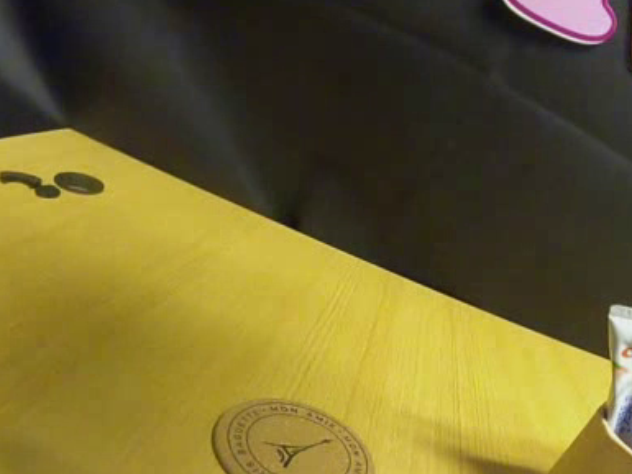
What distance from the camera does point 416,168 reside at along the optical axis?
1.763ft

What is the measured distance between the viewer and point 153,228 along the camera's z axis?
465mm

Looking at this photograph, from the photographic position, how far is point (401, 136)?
1.721 ft

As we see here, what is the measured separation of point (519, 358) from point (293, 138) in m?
0.357

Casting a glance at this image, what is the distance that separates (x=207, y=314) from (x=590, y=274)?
0.420 metres

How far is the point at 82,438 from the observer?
8.33 inches

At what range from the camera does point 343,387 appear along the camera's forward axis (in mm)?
344

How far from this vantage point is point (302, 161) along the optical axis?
1.871 feet

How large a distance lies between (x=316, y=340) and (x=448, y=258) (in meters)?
0.249

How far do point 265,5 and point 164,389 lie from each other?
0.414 metres

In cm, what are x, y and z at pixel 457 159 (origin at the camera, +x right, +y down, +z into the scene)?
(14.2, -9.1, 51.9)

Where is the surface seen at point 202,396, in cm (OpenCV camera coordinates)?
(-6.8, 9.7, 27.8)

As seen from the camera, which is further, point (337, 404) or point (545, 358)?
point (545, 358)

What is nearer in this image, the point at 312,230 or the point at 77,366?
the point at 77,366

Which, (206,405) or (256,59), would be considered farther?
(256,59)

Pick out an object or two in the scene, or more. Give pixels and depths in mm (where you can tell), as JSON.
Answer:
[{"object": "round brown coaster", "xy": [289, 453], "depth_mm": 257}, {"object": "wooden desk", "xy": [7, 355]}]

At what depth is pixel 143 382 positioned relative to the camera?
0.267 meters

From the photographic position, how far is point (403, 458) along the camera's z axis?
283 millimetres
